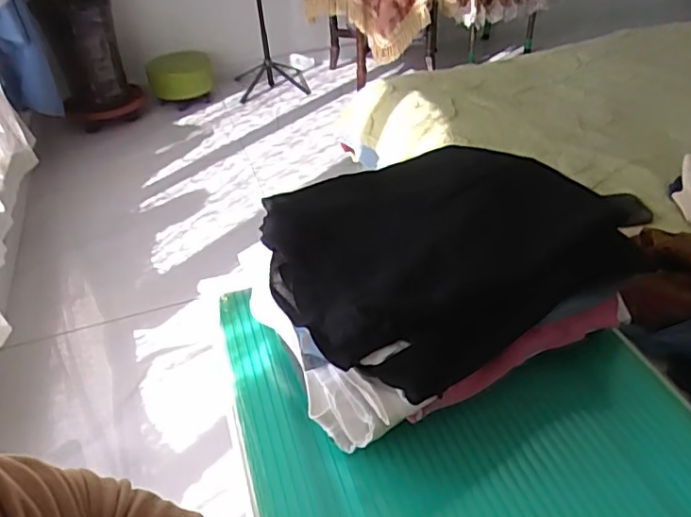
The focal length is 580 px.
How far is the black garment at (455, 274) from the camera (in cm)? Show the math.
Endpoints: (289, 318), (647, 208)
Real span: about 38.1 cm
Span in pixels = sqrt((647 - 289)^2 + (318 - 208)^2) = 375 px
Distance from the camera = focal length * real span / span in pixels = 580 * 38.1 / 375 = 58.9 cm
